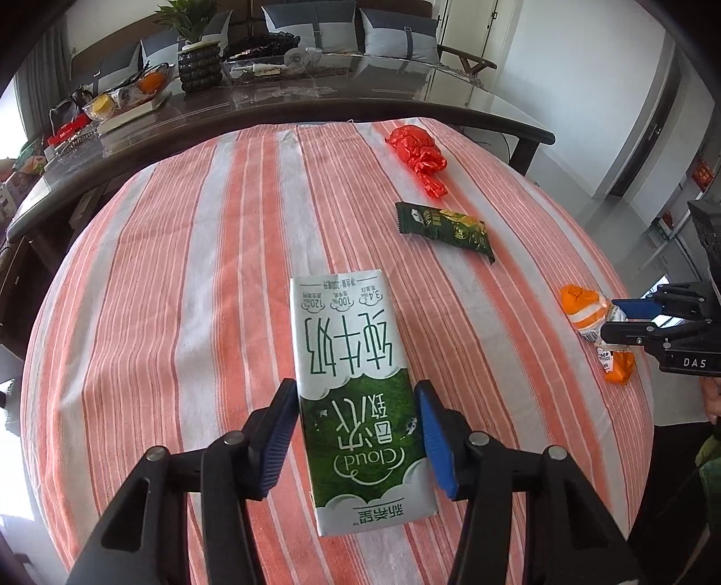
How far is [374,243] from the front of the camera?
0.662 ft

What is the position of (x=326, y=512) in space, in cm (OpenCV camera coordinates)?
(-1.1, 7.5, 8.3)

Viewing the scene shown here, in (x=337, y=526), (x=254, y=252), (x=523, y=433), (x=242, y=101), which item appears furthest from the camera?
(x=242, y=101)

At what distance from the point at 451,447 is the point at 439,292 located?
5.09 inches

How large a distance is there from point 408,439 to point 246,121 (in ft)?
1.35

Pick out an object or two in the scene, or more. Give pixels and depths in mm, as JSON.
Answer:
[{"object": "green-and-white rectangular milk carton", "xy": [355, 386], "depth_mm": 106}]

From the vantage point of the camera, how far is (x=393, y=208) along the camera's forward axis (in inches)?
9.04

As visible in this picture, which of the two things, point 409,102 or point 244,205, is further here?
point 409,102

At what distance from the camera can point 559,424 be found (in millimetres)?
140

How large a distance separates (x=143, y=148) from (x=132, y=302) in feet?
0.94

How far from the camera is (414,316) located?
172 mm

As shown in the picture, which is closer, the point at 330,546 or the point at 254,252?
the point at 330,546

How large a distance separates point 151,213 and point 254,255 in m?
0.14

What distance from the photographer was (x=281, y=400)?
0.10 meters

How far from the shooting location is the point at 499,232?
0.23 m

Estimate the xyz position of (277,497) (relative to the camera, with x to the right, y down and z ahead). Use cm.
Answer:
(-3.9, 9.3, 11.1)

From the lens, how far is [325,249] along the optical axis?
0.639 ft

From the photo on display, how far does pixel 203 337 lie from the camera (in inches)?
5.90
